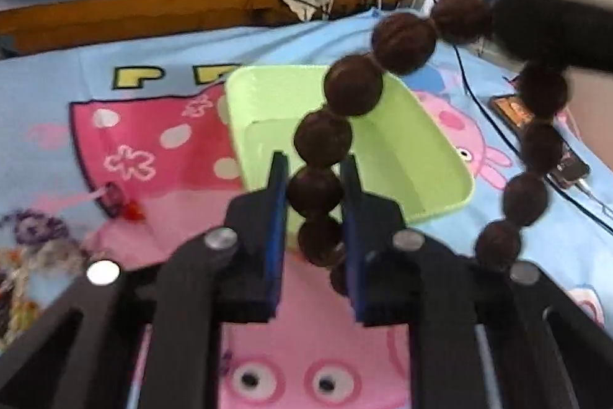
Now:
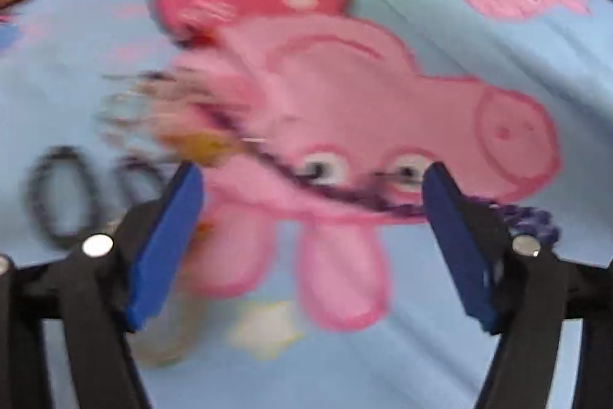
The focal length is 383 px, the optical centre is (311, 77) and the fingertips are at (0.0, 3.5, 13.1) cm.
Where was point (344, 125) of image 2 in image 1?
[272, 335]
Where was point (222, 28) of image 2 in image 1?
[141, 190]
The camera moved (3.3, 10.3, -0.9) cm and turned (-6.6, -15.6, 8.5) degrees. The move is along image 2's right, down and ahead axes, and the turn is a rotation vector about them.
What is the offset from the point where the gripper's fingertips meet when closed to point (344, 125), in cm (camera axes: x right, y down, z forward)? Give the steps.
Same point in image 1: (272, 335)
Lens distortion: too large to triangulate
Depth by eye ≈ 21.3 cm
Right of the camera = (x - centre x) × depth / focal length = (344 - 311) × 21.3 / 383 = 1.8 cm
Down from the camera = (y - centre y) × depth / focal length = (125 - 77) × 21.3 / 383 = 2.7 cm
From the fingertips = (right, down, depth) - fingertips = (1.8, 2.7, 21.3) - (0.0, 3.5, 13.1) = (1.8, -0.8, 8.2) cm
Between the fingers? no
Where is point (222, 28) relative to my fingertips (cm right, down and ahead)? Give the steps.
Same point in image 1: (141, 190)
Lens distortion: too large to triangulate
Depth by eye ≈ 29.4 cm
Right of the camera ≈ -7.1 cm
Down from the camera ≈ -3.8 cm
From the fingertips = (right, down, depth) - fingertips = (-7.1, -3.8, 29.4) - (0.0, 3.5, 13.1) = (-7.1, -7.3, 16.3) cm
Between the fingers? no
